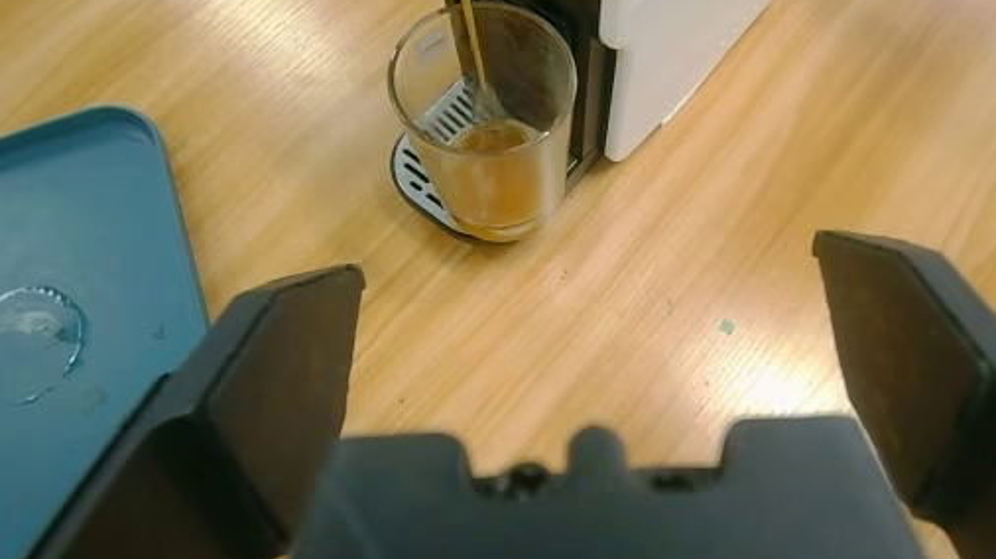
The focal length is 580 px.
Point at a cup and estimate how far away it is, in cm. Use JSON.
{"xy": [495, 162], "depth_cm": 23.5}
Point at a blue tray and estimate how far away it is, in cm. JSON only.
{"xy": [69, 302], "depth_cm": 29.6}
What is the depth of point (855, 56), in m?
0.38
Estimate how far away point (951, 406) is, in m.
0.08
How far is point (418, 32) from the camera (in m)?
0.23
